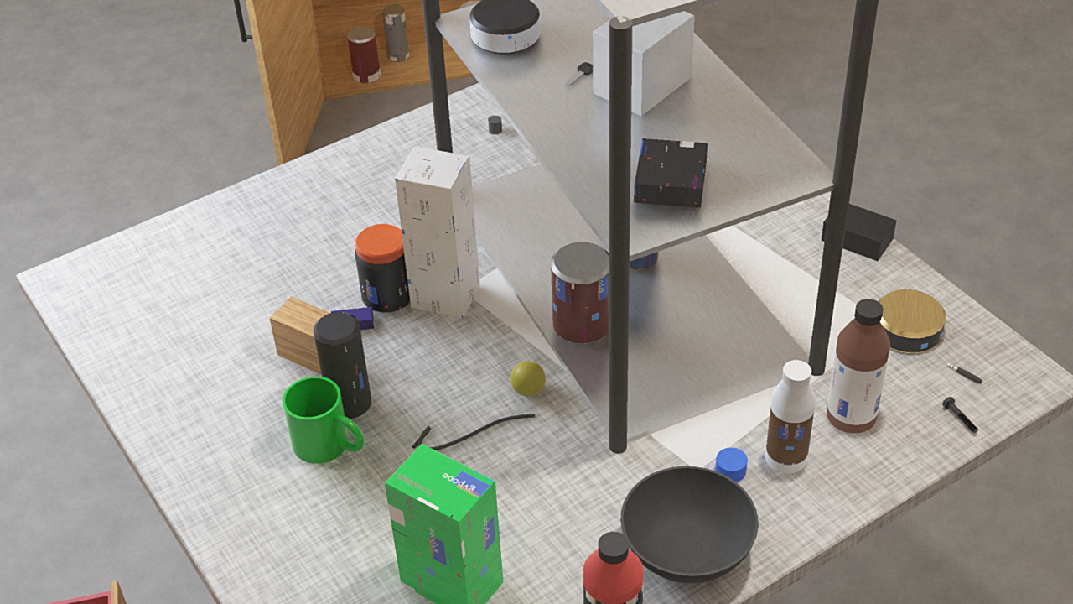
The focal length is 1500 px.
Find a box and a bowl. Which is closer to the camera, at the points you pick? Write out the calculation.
Box: at (445, 528), depth ≈ 148.1 cm
Bowl: at (689, 523), depth ≈ 165.4 cm
Depths: 148.1 < 165.4
Answer: box
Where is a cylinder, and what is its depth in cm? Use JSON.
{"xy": [732, 463], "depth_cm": 169.3}
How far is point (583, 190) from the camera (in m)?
1.621
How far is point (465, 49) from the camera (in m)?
1.821
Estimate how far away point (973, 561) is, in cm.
252.9
